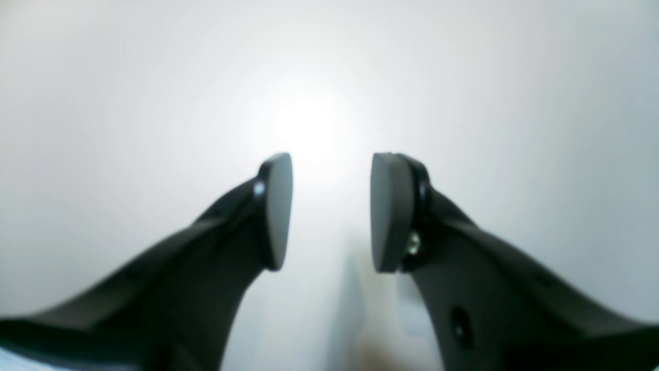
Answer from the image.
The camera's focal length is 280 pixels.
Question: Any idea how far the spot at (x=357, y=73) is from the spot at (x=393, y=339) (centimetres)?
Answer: 19.2 centimetres

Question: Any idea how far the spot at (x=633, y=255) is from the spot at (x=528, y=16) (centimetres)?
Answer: 17.2 centimetres

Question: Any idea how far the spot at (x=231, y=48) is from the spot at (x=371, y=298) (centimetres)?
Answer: 23.2 centimetres

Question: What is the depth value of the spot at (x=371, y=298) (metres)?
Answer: 0.191 metres

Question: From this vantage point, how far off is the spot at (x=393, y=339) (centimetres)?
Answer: 18.5 centimetres

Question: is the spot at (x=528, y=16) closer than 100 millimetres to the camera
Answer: no

